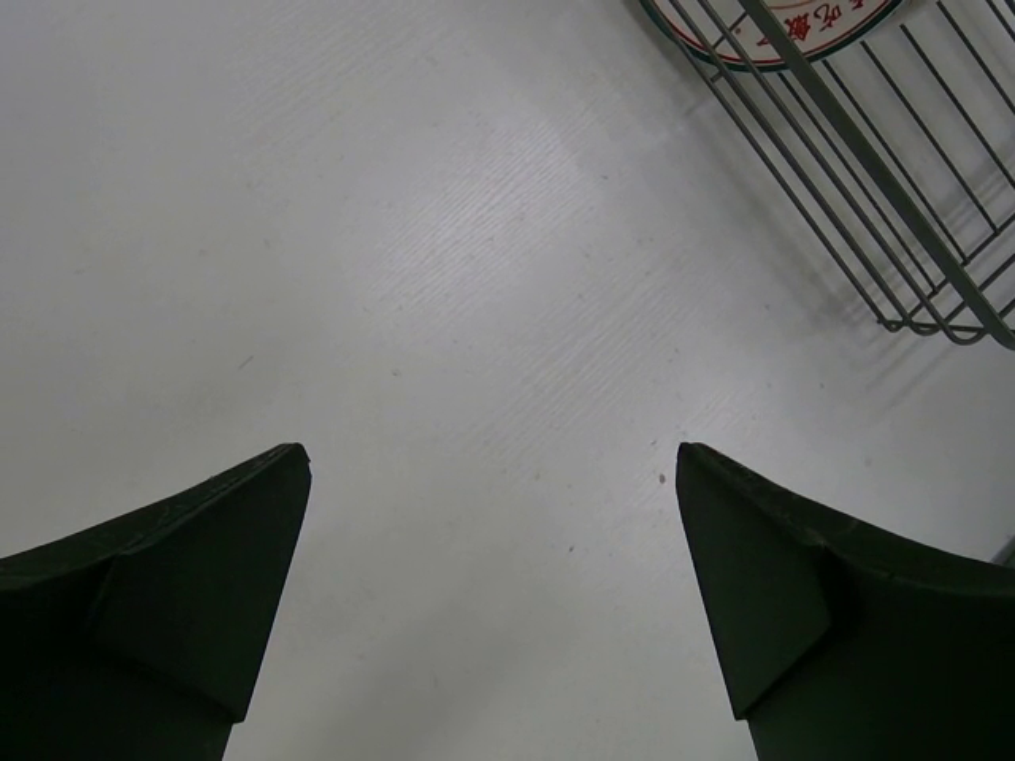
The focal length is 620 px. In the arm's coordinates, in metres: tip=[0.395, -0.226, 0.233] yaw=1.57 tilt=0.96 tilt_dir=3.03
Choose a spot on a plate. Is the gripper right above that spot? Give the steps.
Plate: pixel (822, 27)
Where the gripper would land: (448, 439)
Offset right in the image ≈ 0.192 m
Offset up in the image ≈ 0.212 m
Image right, in the arm's axes = (cos(yaw), sin(yaw)) = (cos(1.57), sin(1.57)) = (0.001, 1.000)
Image up, in the arm's axes = (-sin(yaw), cos(yaw)) = (-1.000, 0.001)
Move = offset right × image right + offset up × image up = 0.192 × (0.001, 1.000) + 0.212 × (-1.000, 0.001) = (-0.212, 0.192) m
Goal = tip + move = (0.395, -0.226) + (-0.212, 0.192) = (0.183, -0.034) m
Length of the move = √((-0.212)² + 0.192²) = 0.286 m
Lined up (within 0.02 m)? 0.286 ≥ 0.02, so no
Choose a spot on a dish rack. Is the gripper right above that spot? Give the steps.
Dish rack: pixel (885, 135)
Where the gripper would land: (448, 439)
Offset right in the image ≈ 0.288 m
Offset up in the image ≈ 0.194 m
Image right, in the arm's axes = (cos(yaw), sin(yaw)) = (cos(1.57), sin(1.57)) = (0.001, 1.000)
Image up, in the arm's axes = (-sin(yaw), cos(yaw)) = (-1.000, 0.001)
Move = offset right × image right + offset up × image up = 0.288 × (0.001, 1.000) + 0.194 × (-1.000, 0.001) = (-0.194, 0.288) m
Goal = tip + move = (0.395, -0.226) + (-0.194, 0.288) = (0.201, 0.062) m
Length of the move = √((-0.194)² + 0.288²) = 0.347 m
Lined up (within 0.02 m)? 0.347 ≥ 0.02, so no
